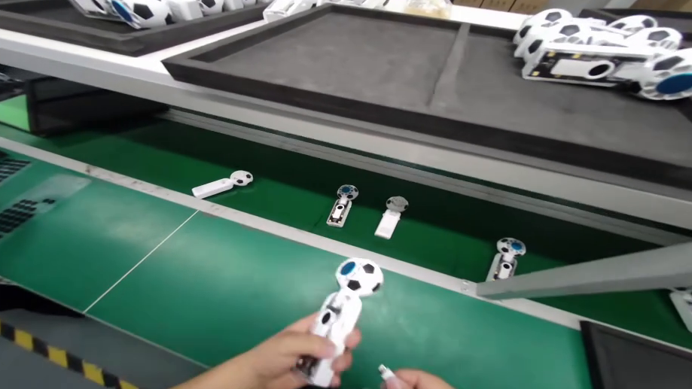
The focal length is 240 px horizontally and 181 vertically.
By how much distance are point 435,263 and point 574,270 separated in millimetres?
323

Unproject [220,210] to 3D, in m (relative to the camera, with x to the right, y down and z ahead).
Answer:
(-0.374, 0.061, 0.713)

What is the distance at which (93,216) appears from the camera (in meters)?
0.693

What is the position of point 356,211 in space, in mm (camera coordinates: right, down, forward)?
(32, 71, 757)

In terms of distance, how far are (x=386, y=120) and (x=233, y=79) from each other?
0.521 ft

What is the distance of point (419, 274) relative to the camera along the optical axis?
61.0cm

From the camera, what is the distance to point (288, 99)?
0.224 m

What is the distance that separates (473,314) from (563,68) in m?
0.638

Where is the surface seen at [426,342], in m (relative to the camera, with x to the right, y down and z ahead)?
(0.176, 0.426, 0.535)

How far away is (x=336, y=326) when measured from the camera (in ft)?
0.942

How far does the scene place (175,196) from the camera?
0.725 metres

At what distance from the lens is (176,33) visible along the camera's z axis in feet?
0.987

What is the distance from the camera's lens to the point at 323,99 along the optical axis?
0.689ft

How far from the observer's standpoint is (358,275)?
32.6cm

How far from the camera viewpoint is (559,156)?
19.0 centimetres
